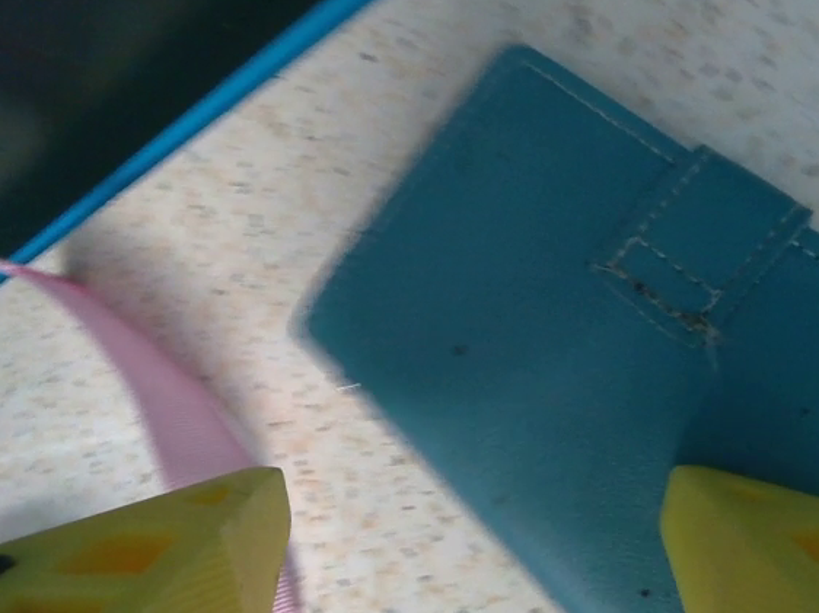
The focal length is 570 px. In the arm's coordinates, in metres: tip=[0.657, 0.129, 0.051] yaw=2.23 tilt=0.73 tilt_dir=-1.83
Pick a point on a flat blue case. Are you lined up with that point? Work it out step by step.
Flat blue case: pixel (583, 366)
Going straight down, the gripper lands at: (530, 468)
Offset right in the picture ≈ 0.010 m
Offset up in the picture ≈ 0.020 m
Picture right, in the arm's axes = (cos(yaw), sin(yaw)) = (cos(2.23), sin(2.23)) = (-0.612, 0.790)
Picture up, in the arm's axes = (-sin(yaw), cos(yaw)) = (-0.790, -0.612)
Move = offset right × picture right + offset up × picture up = 0.010 × (-0.612, 0.790) + 0.020 × (-0.790, -0.612) = (-0.022, -0.004) m
Goal = tip + move = (0.657, 0.129) + (-0.022, -0.004) = (0.635, 0.125) m
Length of the move = √((-0.022)² + (-0.004)²) = 0.022 m
Lined up (within 0.02 m)? 0.022 ≥ 0.02, so no
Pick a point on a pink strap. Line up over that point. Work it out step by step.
Pink strap: pixel (161, 395)
Going straight down, the gripper lands at: (530, 468)
Offset right in the picture ≈ -0.112 m
Offset up in the picture ≈ 0.011 m
Picture right, in the arm's axes = (cos(yaw), sin(yaw)) = (cos(2.23), sin(2.23)) = (-0.612, 0.790)
Picture up, in the arm's axes = (-sin(yaw), cos(yaw)) = (-0.790, -0.612)
Move = offset right × picture right + offset up × picture up = -0.112 × (-0.612, 0.790) + 0.011 × (-0.790, -0.612) = (0.060, -0.095) m
Goal = tip + move = (0.657, 0.129) + (0.060, -0.095) = (0.717, 0.034) m
Length of the move = √(0.060² + (-0.095)²) = 0.112 m
Lined up to begin with (within 0.02 m)? 0.112 ≥ 0.02, so no
